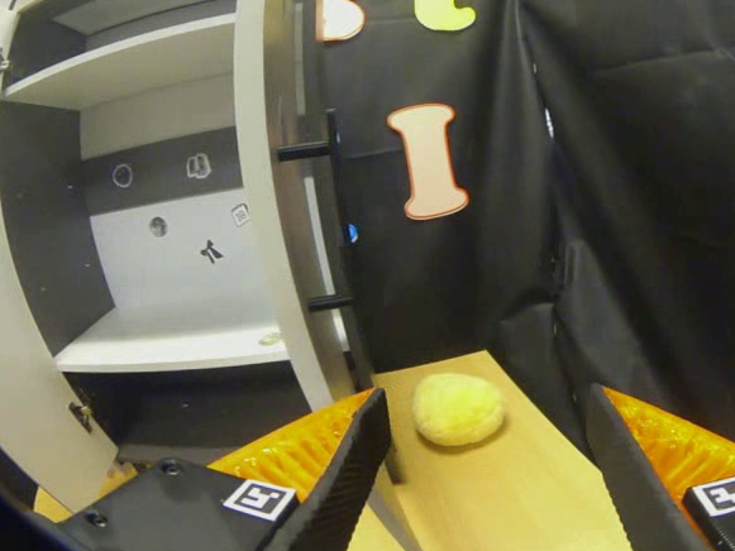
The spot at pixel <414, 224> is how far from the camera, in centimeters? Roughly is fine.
about 97 cm
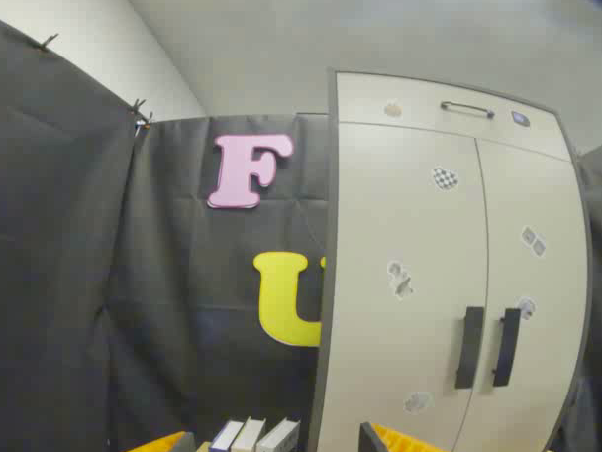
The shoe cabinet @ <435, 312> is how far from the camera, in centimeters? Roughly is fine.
about 41 cm
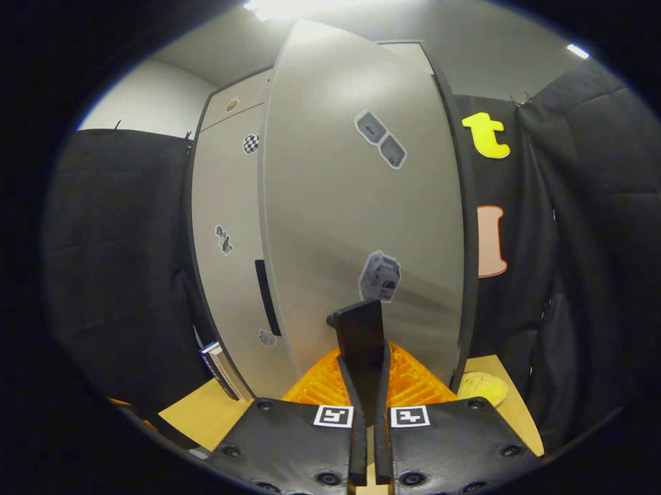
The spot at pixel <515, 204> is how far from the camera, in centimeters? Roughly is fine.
about 64 cm
